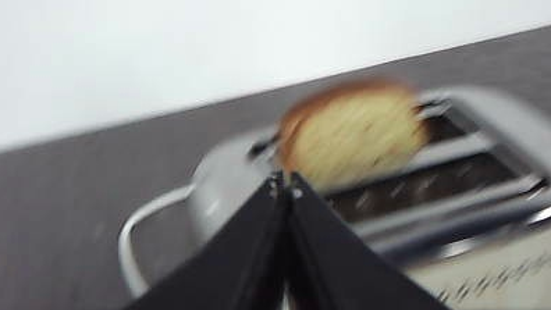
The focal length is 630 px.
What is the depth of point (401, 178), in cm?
41.7
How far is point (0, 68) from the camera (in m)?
0.738
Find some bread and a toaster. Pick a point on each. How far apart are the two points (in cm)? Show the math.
Bread: at (355, 131), depth ≈ 42.4 cm
Toaster: at (489, 218), depth ≈ 36.3 cm
Offset in the image plane ≈ 8.2 cm
Depth offset = 42.4 - 36.3 = 6.1 cm
Distance = √(offset in the image plane² + depth offset²) = √(8.2² + 6.1²) = 10.2 cm
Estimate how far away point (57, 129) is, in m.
0.796
